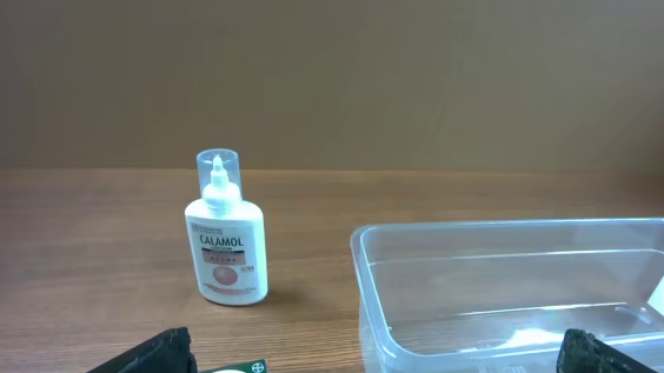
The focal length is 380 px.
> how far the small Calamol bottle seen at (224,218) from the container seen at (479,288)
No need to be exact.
0.23 m
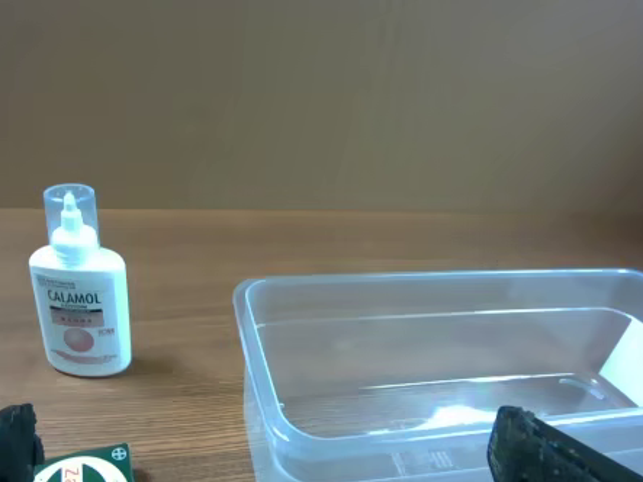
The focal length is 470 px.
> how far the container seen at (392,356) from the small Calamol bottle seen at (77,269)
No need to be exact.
0.23 m
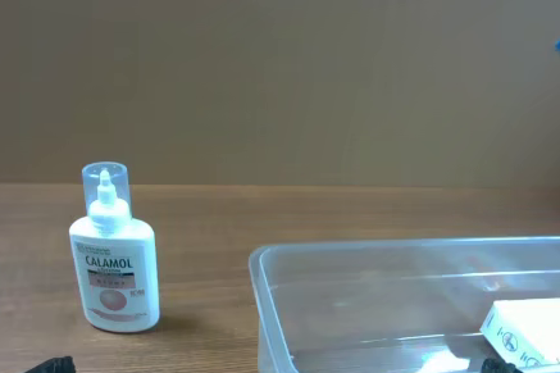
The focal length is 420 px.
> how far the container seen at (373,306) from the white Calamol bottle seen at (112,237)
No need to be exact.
0.21 m
